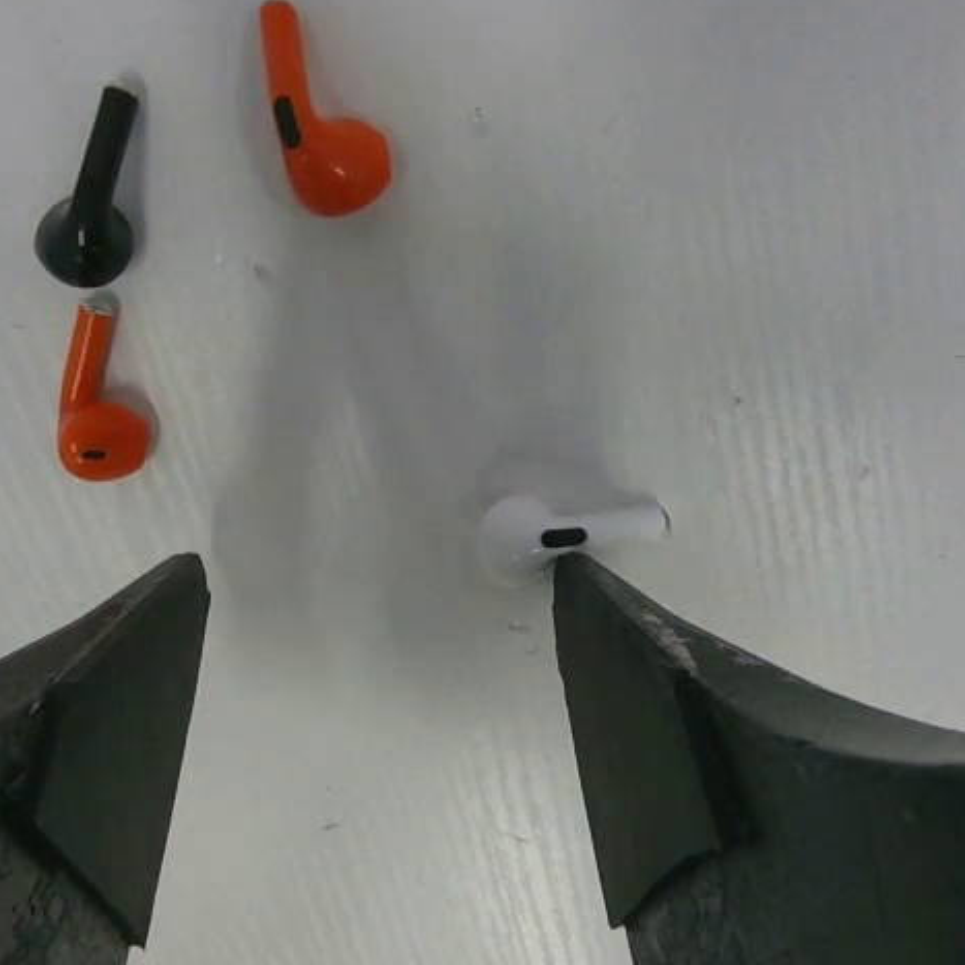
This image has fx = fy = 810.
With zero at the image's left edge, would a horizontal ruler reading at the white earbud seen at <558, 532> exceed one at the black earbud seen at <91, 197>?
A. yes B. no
A
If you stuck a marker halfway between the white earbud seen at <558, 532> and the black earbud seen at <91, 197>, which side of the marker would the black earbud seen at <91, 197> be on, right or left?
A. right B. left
B
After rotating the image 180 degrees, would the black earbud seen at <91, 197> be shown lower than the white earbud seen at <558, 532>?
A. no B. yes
B
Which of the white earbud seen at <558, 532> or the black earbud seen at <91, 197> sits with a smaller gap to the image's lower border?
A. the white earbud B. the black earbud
A
